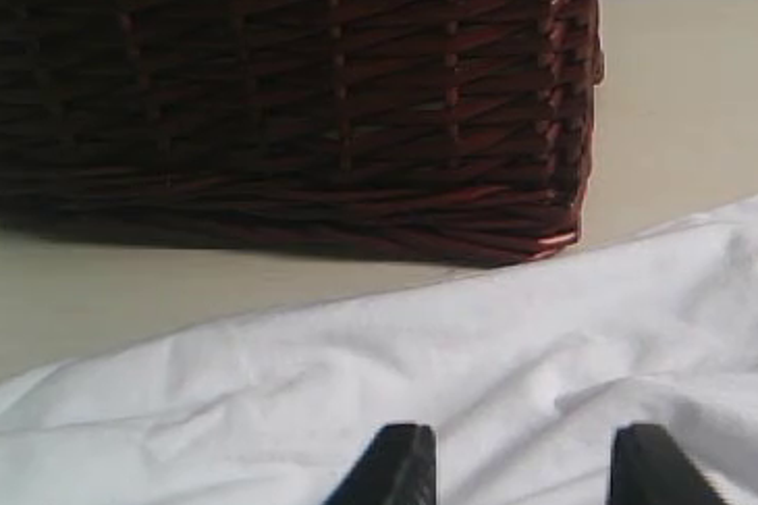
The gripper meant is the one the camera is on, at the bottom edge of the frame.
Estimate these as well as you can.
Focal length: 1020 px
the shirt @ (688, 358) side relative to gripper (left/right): Right.
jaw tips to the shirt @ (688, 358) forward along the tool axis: 24 centimeters.
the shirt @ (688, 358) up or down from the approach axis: Down.
